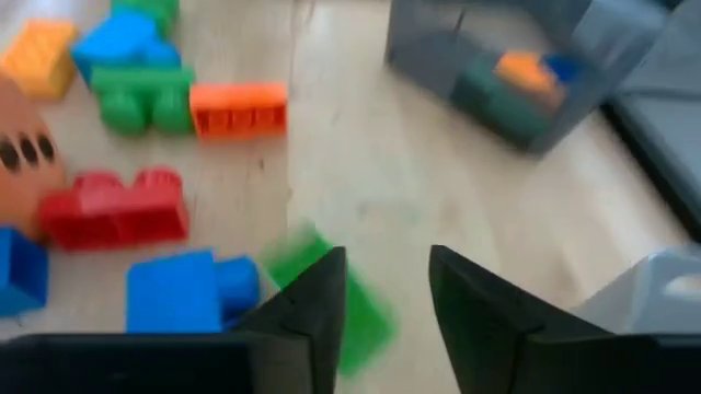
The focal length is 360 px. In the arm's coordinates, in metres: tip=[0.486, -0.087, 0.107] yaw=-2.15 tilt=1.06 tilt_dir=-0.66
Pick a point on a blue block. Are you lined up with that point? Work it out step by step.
Blue block: pixel (23, 256)
Where the gripper would land if lowered vertically: (345, 356)
Gap right in the image ≈ -0.160 m
Gap up in the image ≈ 0.031 m
Image right, in the arm's axes = (cos(yaw), sin(yaw)) = (cos(-2.15), sin(-2.15)) = (-0.547, -0.837)
Image up, in the arm's axes = (-sin(yaw), cos(yaw)) = (0.837, -0.547)
Move = gap right × image right + gap up × image up = -0.160 × (-0.547, -0.837) + 0.031 × (0.837, -0.547) = (0.113, 0.117) m
Goal = tip + move = (0.486, -0.087) + (0.113, 0.117) = (0.599, 0.030) m
Length of the move = √(0.113² + 0.117²) = 0.163 m
Lined up (within 0.02 m)? 0.163 ≥ 0.02, so no
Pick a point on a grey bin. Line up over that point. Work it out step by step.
Grey bin: pixel (451, 36)
Where the gripper would land if lowered vertically: (345, 356)
Gap right in the image ≈ 0.071 m
Gap up in the image ≈ 0.216 m
Image right, in the arm's axes = (cos(yaw), sin(yaw)) = (cos(-2.15), sin(-2.15)) = (-0.547, -0.837)
Image up, in the arm's axes = (-sin(yaw), cos(yaw)) = (0.837, -0.547)
Move = gap right × image right + gap up × image up = 0.071 × (-0.547, -0.837) + 0.216 × (0.837, -0.547) = (0.142, -0.178) m
Goal = tip + move = (0.486, -0.087) + (0.142, -0.178) = (0.628, -0.265) m
Length of the move = √(0.142² + (-0.178)²) = 0.228 m
Lined up before moving (within 0.02 m)? 0.228 ≥ 0.02, so no
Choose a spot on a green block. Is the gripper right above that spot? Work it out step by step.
Green block: pixel (142, 93)
Where the gripper would land if lowered vertically: (345, 356)
Gap right in the image ≈ -0.144 m
Gap up in the image ≈ 0.149 m
Image right, in the arm's axes = (cos(yaw), sin(yaw)) = (cos(-2.15), sin(-2.15)) = (-0.547, -0.837)
Image up, in the arm's axes = (-sin(yaw), cos(yaw)) = (0.837, -0.547)
Move = gap right × image right + gap up × image up = -0.144 × (-0.547, -0.837) + 0.149 × (0.837, -0.547) = (0.203, 0.039) m
Goal = tip + move = (0.486, -0.087) + (0.203, 0.039) = (0.689, -0.048) m
Length of the move = √(0.203² + 0.039²) = 0.207 m
Lined up (within 0.02 m)? 0.207 ≥ 0.02, so no
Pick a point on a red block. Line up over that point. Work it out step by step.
Red block: pixel (101, 215)
Where the gripper would land if lowered vertically: (345, 356)
Gap right in the image ≈ -0.130 m
Gap up in the image ≈ 0.052 m
Image right, in the arm's axes = (cos(yaw), sin(yaw)) = (cos(-2.15), sin(-2.15)) = (-0.547, -0.837)
Image up, in the arm's axes = (-sin(yaw), cos(yaw)) = (0.837, -0.547)
Move = gap right × image right + gap up × image up = -0.130 × (-0.547, -0.837) + 0.052 × (0.837, -0.547) = (0.115, 0.080) m
Goal = tip + move = (0.486, -0.087) + (0.115, 0.080) = (0.601, -0.007) m
Length of the move = √(0.115² + 0.080²) = 0.140 m
Lined up before moving (within 0.02 m)? 0.140 ≥ 0.02, so no
